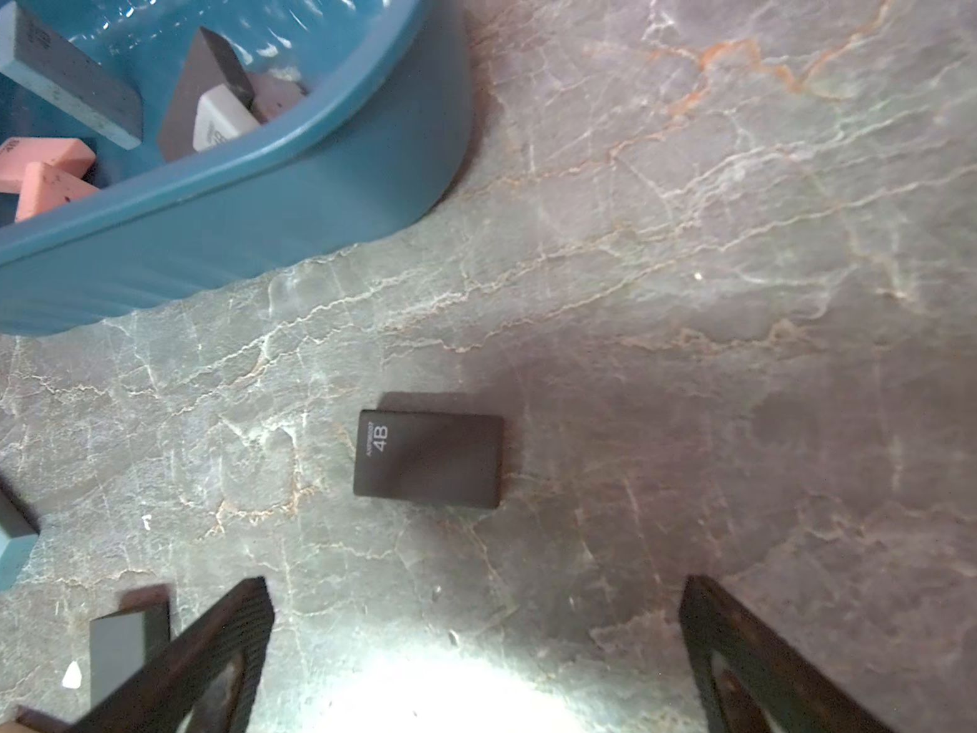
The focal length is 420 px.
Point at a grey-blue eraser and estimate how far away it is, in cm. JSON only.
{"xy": [38, 58], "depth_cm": 15.2}
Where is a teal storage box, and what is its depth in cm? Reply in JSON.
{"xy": [329, 178], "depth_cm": 10.0}
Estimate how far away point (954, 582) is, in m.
0.097
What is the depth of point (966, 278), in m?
0.105
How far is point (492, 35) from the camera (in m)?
0.151
